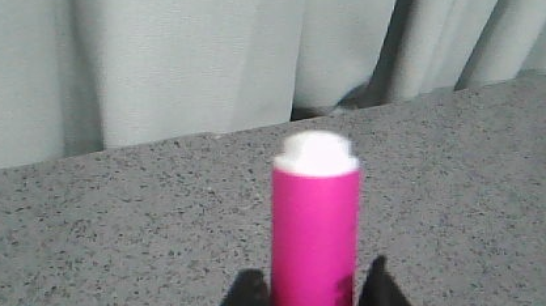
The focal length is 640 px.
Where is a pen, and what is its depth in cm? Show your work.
Position in the image: (314, 241)
Opposite edges: (269, 301), (352, 302)
Size in pixels = √((352 − 269)² + (302 − 301)²) = 83 px
Physical size ≈ 1.3 cm
Distance = focal length × physical size / size in pixels = 640 × 1.3 / 83 = 10.0 cm
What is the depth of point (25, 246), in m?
0.300
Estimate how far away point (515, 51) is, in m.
0.532
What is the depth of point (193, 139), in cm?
38.9
